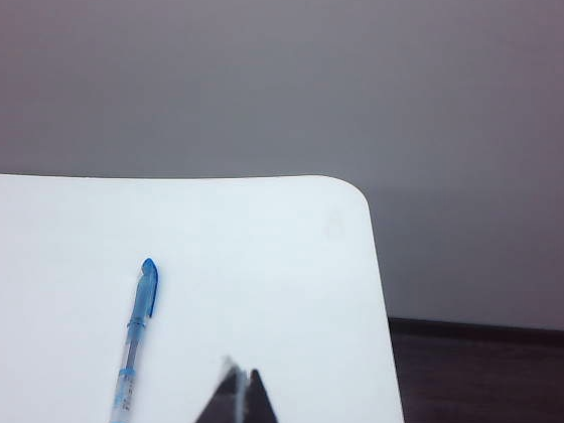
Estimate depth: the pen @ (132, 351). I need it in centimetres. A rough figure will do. 32 centimetres
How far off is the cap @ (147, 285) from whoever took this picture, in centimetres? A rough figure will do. 37 centimetres
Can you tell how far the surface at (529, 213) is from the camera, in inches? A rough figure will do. 36 inches
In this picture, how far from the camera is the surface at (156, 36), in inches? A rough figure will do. 29 inches
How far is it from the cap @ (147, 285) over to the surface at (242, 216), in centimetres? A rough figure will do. 11 centimetres
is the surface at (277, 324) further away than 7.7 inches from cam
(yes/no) yes
